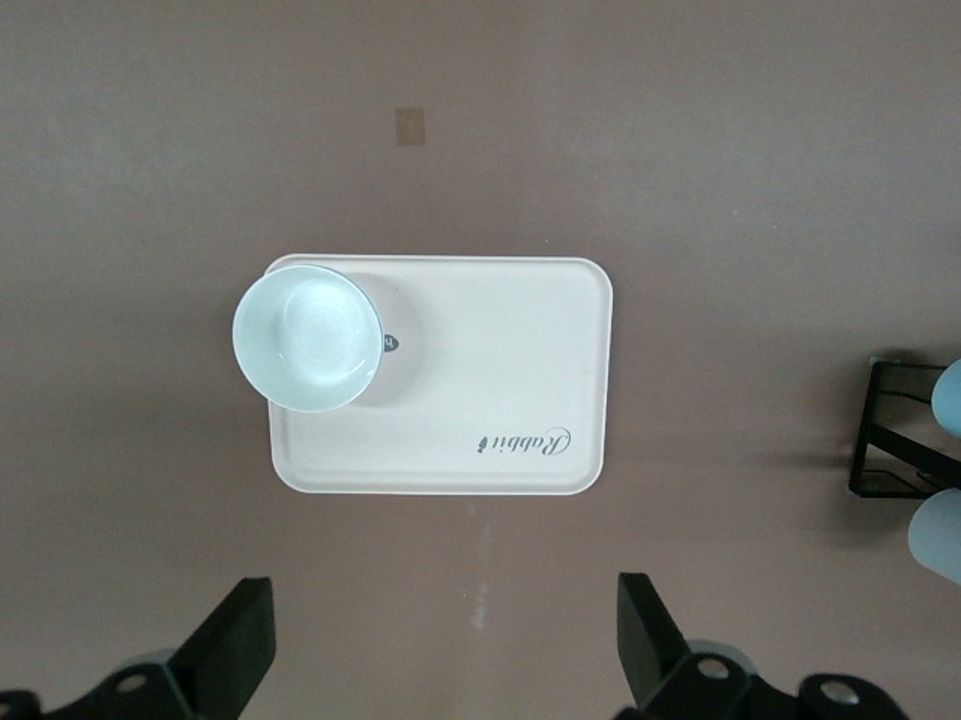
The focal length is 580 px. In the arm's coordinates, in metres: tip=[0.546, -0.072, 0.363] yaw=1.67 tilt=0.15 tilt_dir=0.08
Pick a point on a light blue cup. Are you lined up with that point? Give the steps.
Light blue cup: pixel (308, 330)
Going straight down, the gripper lands at: (474, 340)
Gap right in the picture ≈ -0.144 m
Gap up in the picture ≈ 0.014 m
Picture right, in the arm's axes = (cos(yaw), sin(yaw)) = (cos(1.67), sin(1.67)) = (-0.099, 0.995)
Picture up, in the arm's axes = (-sin(yaw), cos(yaw)) = (-0.995, -0.099)
Move = gap right × picture right + gap up × picture up = -0.144 × (-0.099, 0.995) + 0.014 × (-0.995, -0.099) = (0.000, -0.145) m
New position = tip + move = (0.546, -0.072) + (0.000, -0.145) = (0.546, -0.217) m
Length of the move = √(0.000² + (-0.145)²) = 0.145 m
Lined up (within 0.02 m)? 0.145 ≥ 0.02, so no
